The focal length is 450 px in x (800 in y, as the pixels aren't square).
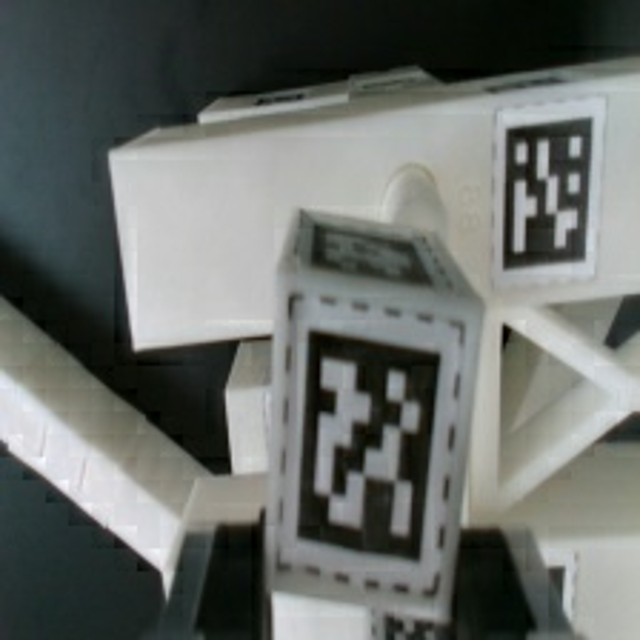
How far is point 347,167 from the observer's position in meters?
0.110

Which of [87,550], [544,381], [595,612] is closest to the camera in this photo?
[595,612]

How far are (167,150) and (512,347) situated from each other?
0.166 metres

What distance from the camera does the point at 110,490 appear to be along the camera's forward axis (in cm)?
21.4

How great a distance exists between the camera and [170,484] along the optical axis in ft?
0.730

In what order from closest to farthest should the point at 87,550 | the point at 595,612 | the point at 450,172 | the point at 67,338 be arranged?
1. the point at 450,172
2. the point at 595,612
3. the point at 67,338
4. the point at 87,550

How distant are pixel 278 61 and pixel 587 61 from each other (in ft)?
0.442

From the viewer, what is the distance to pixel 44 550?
10.28 inches

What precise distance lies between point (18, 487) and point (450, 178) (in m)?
0.260

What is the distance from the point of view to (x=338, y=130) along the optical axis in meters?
0.109

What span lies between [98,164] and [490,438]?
0.190 meters

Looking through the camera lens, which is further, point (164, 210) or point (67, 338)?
point (67, 338)

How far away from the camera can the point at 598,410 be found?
0.129m

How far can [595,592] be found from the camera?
128 millimetres

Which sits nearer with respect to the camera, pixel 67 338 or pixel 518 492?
pixel 518 492

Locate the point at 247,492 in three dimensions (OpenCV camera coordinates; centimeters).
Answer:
(-2.4, 3.1, 14.1)

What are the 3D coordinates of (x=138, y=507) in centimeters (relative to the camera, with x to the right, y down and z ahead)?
(-8.8, 5.1, 21.4)

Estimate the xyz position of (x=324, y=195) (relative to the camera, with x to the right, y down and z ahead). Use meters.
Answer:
(0.000, -0.017, 0.112)

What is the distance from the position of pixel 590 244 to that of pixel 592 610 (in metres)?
0.062

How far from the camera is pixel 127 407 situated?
23.5 cm

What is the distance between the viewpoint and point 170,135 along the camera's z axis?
0.396 ft

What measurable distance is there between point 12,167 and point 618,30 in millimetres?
281

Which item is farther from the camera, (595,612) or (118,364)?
(118,364)
